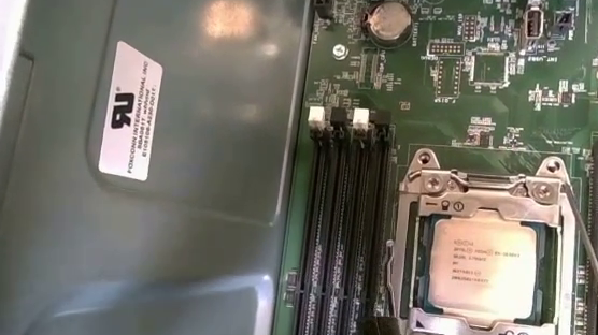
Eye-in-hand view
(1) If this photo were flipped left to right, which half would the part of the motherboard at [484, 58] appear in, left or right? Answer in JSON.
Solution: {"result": "left"}
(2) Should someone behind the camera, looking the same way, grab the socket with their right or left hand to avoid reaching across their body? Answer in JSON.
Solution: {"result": "right"}
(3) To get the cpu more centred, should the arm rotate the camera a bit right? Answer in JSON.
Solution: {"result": "yes"}
